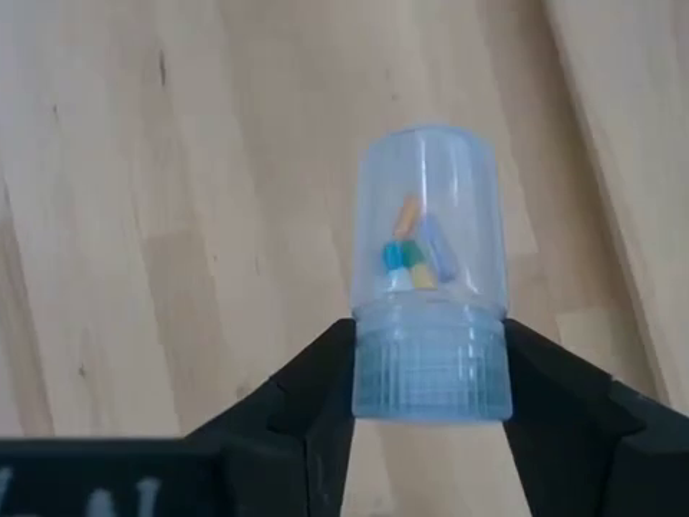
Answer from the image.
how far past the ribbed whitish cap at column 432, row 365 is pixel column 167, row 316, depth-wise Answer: 0.267 m
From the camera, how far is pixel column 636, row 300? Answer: 0.272 m
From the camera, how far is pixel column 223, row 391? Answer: 0.347 m
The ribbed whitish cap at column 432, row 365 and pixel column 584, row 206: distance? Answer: 0.283 m
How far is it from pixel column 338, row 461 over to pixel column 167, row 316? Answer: 0.306 m
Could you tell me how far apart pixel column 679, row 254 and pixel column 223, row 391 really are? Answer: 0.319 m
